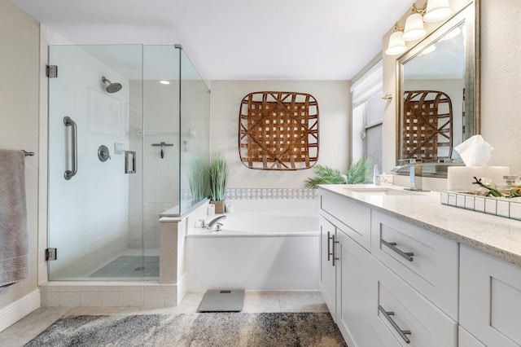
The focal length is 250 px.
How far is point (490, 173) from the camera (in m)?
1.072
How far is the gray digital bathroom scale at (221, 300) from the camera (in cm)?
192.3
